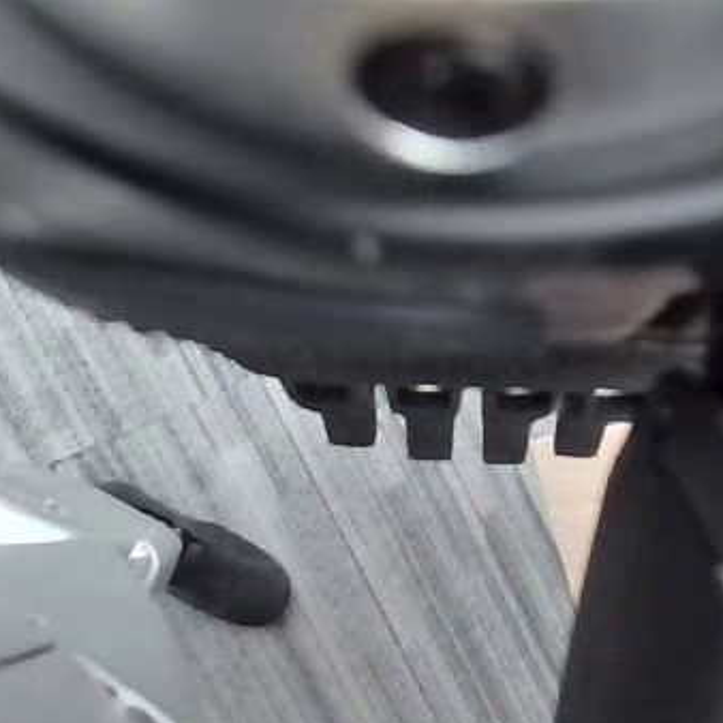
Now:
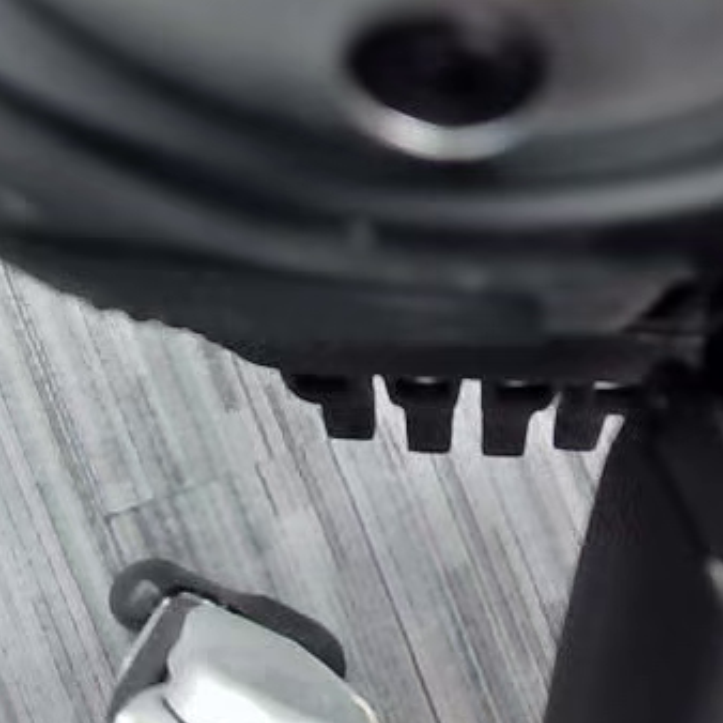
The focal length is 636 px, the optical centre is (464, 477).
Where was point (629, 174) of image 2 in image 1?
moved
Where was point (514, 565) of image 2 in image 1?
[452, 482]
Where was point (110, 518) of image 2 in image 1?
[55, 465]
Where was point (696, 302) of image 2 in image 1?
on the gripper
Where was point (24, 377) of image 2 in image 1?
out of view
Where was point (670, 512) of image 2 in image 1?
on the gripper
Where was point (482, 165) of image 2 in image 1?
moved
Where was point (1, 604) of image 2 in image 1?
out of view
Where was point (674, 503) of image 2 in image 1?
on the gripper
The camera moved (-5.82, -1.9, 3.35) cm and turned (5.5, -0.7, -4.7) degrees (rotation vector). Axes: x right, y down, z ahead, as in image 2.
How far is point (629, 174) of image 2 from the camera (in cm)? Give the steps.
In image 1: it moved, so can't triangulate
Depth by eye ≈ 4.8 cm
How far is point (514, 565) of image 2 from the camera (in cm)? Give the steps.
In image 1: (452, 482)
Lens distortion: small
Without the rotation = (452, 482) rotated by (-5.5, 0.7, 4.7) degrees = (457, 543)
Parallax in x = 457 - 514 = -57 px
Pixels from centre = 457 - 464 = -7 px
Depth = (focal length * move right - pixels from centre * move ahead) / parallax = (636 * (-5.82) - (-7) * 3.35) / (-57) = (-3701.52 - (-23.45)) / (-57) = -3678.07 / (-57) = 64.5 cm
